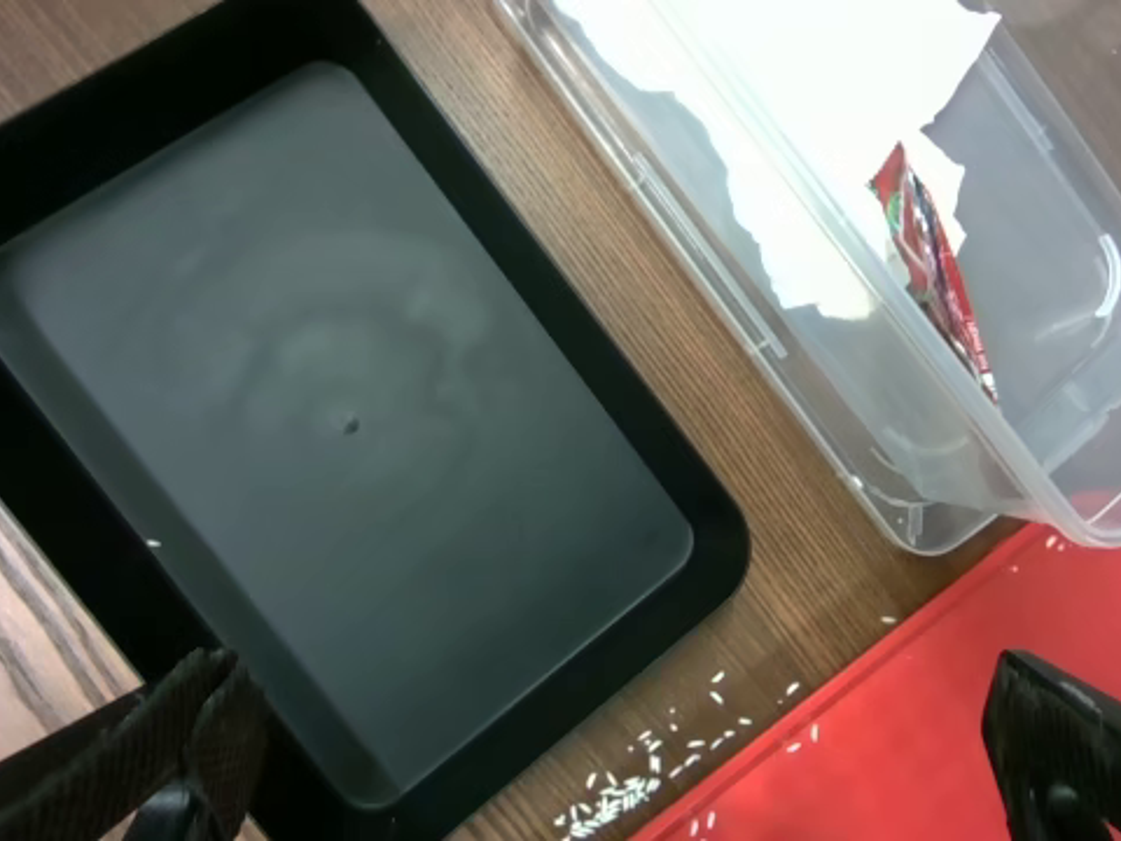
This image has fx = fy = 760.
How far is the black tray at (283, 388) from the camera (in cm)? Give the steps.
Physical size: about 29.1 cm
Opposite edges: (60, 97), (546, 745)
Apparent size = sqrt((546 - 60)^2 + (745 - 97)^2) = 810 px
Distance from the camera = focal length * physical size / apparent size = 760 * 29.1 / 810 = 27.3 cm
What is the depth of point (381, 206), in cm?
29.8
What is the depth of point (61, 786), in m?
0.064
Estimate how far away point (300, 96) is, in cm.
29.6
